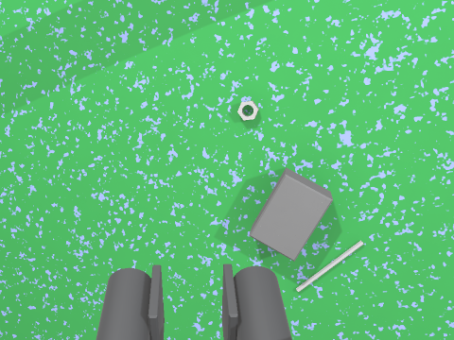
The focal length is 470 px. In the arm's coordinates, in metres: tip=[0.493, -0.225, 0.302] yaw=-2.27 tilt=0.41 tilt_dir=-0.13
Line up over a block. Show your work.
Block: at (290, 213)
Spot straight below the gripper: (264, 149)
Error right in the image ≈ 0.024 m
Error up in the image ≈ -0.050 m
Image right, in the arm's axes = (cos(yaw), sin(yaw)) = (cos(-2.27), sin(-2.27)) = (-0.644, -0.765)
Image up, in the arm's axes = (-sin(yaw), cos(yaw)) = (0.765, -0.644)
Move = error right * image right + error up * image up = 0.024 * (-0.644, -0.765) + (-0.050) * (0.765, -0.644) = (-0.054, 0.014) m
New position = tip + move = (0.493, -0.225) + (-0.054, 0.014) = (0.439, -0.211) m
Distance to move = sqrt((-0.054)^2 + 0.014^2) = 0.056 m
Lined up before moving (within 0.02 m)? 0.056 >= 0.02, so no
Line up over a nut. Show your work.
Nut: at (242, 113)
Spot straight below the gripper: (264, 149)
Error right in the image ≈ -0.019 m
Error up in the image ≈ 0.032 m
Image right, in the arm's axes = (cos(yaw), sin(yaw)) = (cos(-2.27), sin(-2.27)) = (-0.644, -0.765)
Image up, in the arm's axes = (-sin(yaw), cos(yaw)) = (0.765, -0.644)
Move = error right * image right + error up * image up = -0.019 * (-0.644, -0.765) + 0.032 * (0.765, -0.644) = (0.037, -0.006) m
New position = tip + move = (0.493, -0.225) + (0.037, -0.006) = (0.530, -0.231) m
Distance to move = sqrt(0.037^2 + (-0.006)^2) = 0.037 m
Lined up before moving (within 0.02 m)? 0.037 >= 0.02, so no
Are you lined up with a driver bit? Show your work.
Driver bit: at (330, 265)
Spot straight below the gripper: (264, 149)
Error right in the image ≈ 0.060 m
Error up in the image ≈ -0.105 m
Image right, in the arm's axes = (cos(yaw), sin(yaw)) = (cos(-2.27), sin(-2.27)) = (-0.644, -0.765)
Image up, in the arm's axes = (-sin(yaw), cos(yaw)) = (0.765, -0.644)
Move = error right * image right + error up * image up = 0.060 * (-0.644, -0.765) + (-0.105) * (0.765, -0.644) = (-0.119, 0.022) m
New position = tip + move = (0.493, -0.225) + (-0.119, 0.022) = (0.374, -0.203) m
Distance to move = sqrt((-0.119)^2 + 0.022^2) = 0.121 m
Lined up (within 0.02 m)? 0.121 >= 0.02, so no
